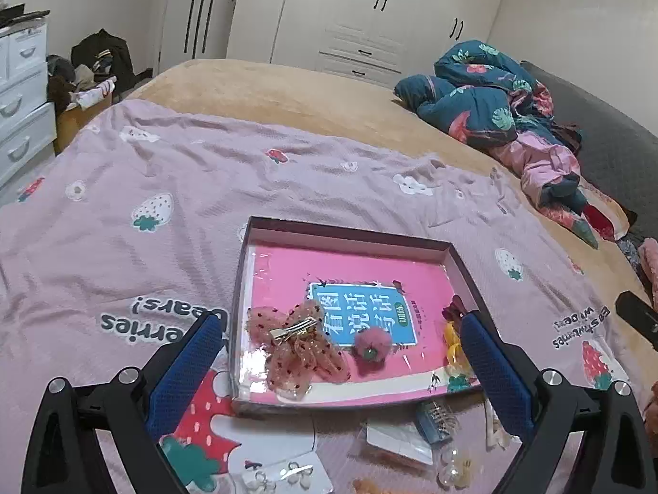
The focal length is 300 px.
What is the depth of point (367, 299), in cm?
34.8
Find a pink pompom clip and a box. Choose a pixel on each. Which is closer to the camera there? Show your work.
Pink pompom clip: at (372, 343), depth ≈ 27.0 cm
Box: at (287, 261), depth ≈ 36.3 cm
Compare the depths: 27.0 < 36.3
Closer: pink pompom clip
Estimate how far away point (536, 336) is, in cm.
36.6
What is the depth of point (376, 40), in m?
2.189
